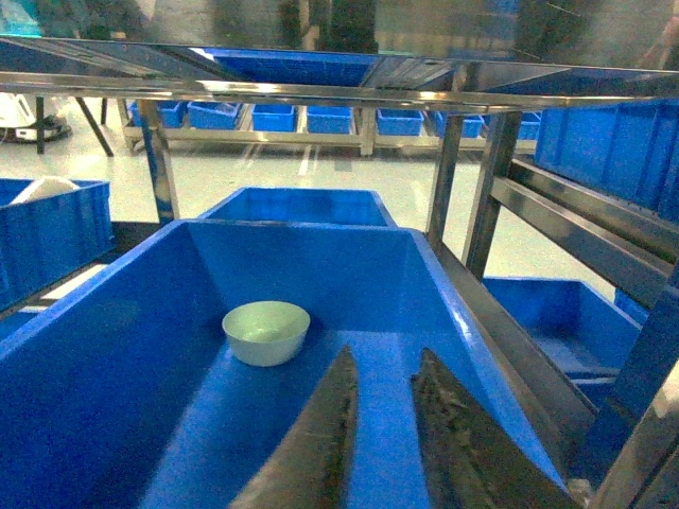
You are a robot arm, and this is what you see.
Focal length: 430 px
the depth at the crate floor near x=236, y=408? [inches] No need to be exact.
Approximately 19 in.
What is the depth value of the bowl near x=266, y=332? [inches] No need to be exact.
Approximately 25 in.
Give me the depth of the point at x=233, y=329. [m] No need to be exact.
Approximately 0.60 m.
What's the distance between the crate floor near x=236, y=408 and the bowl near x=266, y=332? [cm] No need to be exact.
Approximately 16 cm.
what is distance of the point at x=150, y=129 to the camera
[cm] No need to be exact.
Approximately 92 cm.
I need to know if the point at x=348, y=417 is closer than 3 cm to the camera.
No.
